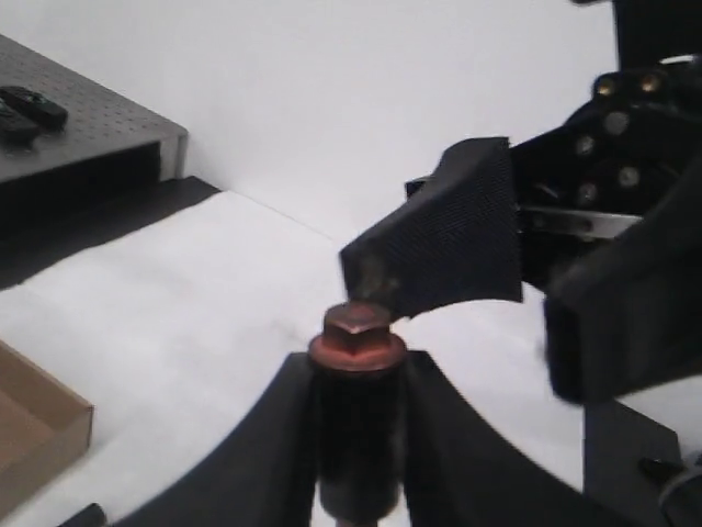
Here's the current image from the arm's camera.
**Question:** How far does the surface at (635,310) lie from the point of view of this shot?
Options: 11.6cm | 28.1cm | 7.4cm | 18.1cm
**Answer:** 11.6cm

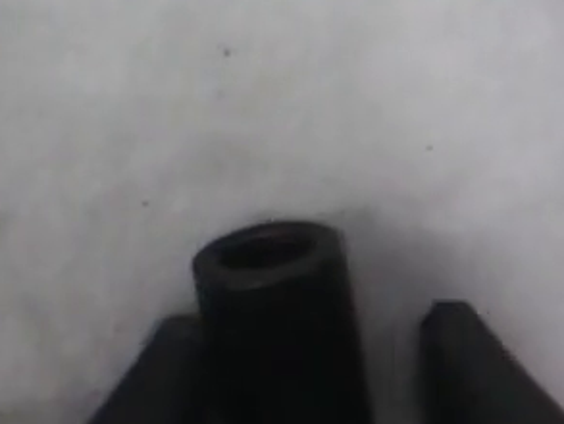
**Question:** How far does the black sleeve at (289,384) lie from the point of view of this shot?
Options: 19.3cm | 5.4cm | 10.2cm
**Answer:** 10.2cm

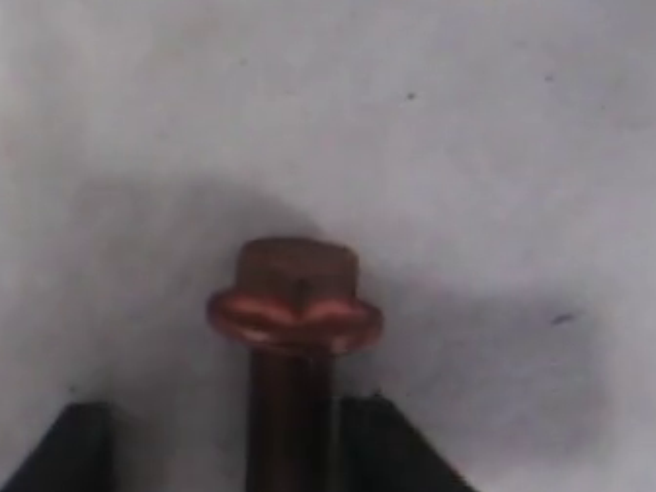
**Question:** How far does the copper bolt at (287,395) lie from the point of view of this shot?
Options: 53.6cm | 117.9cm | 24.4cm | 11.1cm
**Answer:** 11.1cm

